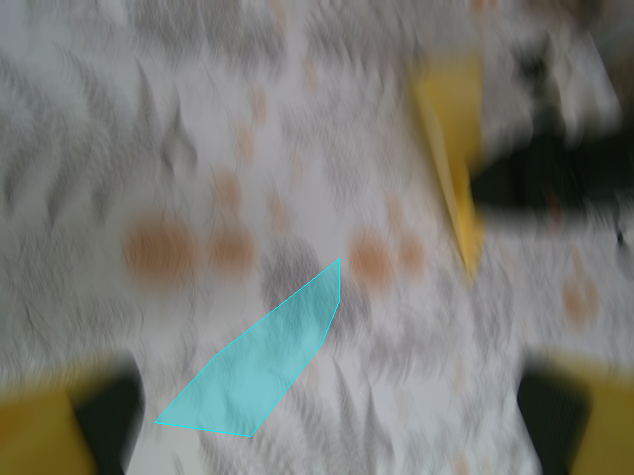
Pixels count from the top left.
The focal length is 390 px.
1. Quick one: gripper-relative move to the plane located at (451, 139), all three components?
Should be 11.6 centimetres to the right, 0.0 centimetres up and 28.6 centimetres forward.
